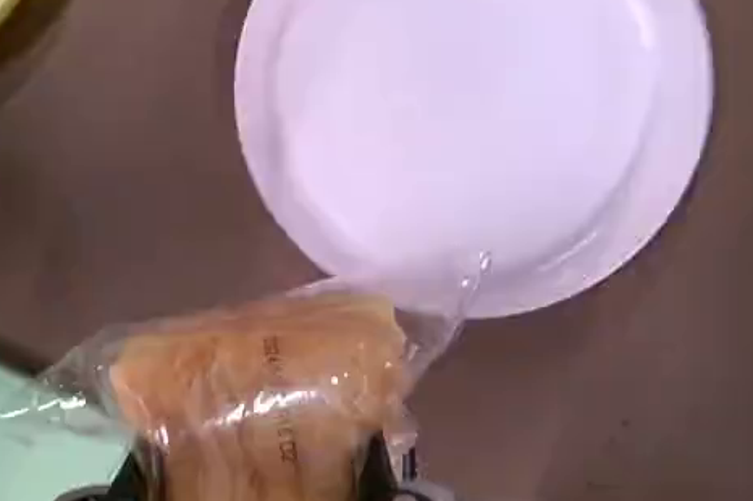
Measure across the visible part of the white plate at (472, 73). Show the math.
Real span ≈ 18.8 cm
Edges: (250, 12), (702, 146)
Span in the image = √((702 - 250)² + (146 - 12)²) = 471 px
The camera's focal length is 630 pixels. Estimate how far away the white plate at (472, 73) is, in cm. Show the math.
Distance = focal length · real span / span in the image = 630 · 18.8 / 471 = 25.1 cm
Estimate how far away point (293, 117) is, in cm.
27.0
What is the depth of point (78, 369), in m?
0.257
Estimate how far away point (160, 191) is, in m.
0.275
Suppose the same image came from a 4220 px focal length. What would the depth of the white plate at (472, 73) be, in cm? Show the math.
Distance = focal length · real span / span in the image = 4220 · 18.8 / 471 = 168.4 cm
